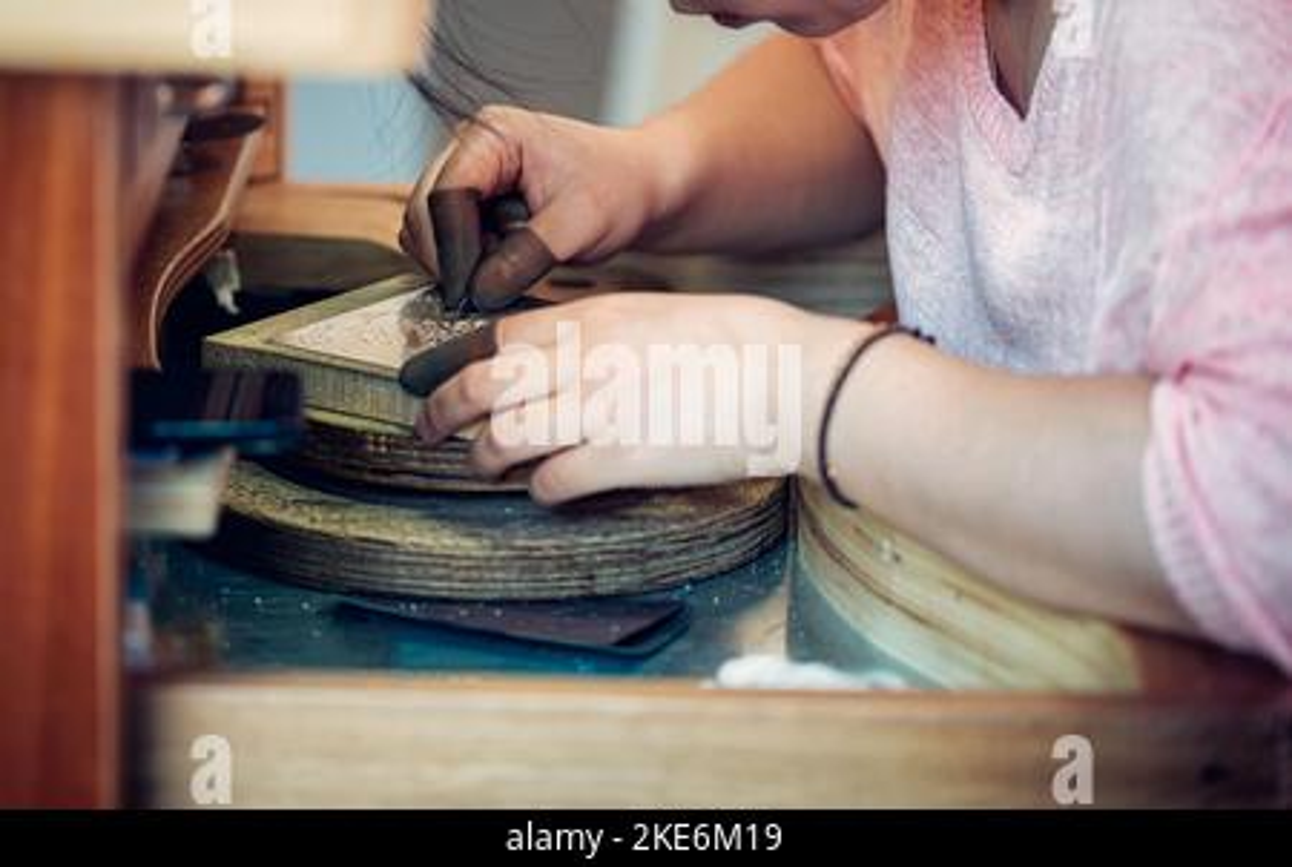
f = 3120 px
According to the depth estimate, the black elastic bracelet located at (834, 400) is 105.6 cm from the camera.
